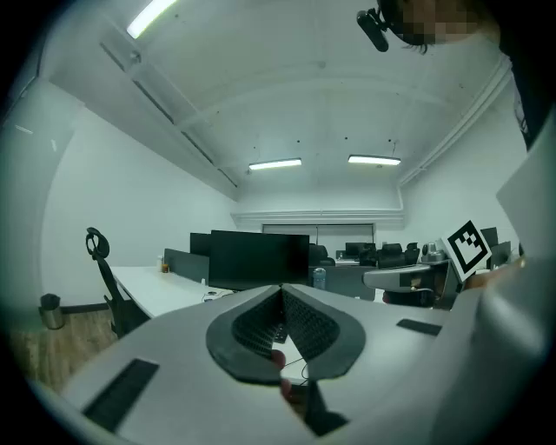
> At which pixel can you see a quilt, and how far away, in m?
Not found.
> Depth-wise, which is further back, the spot at x=277, y=164 or the monitor at pixel x=259, y=258?
spot at x=277, y=164
> What is the depth value of the spot at x=340, y=248? Report lengths in m. Leave out the unit.
3.61
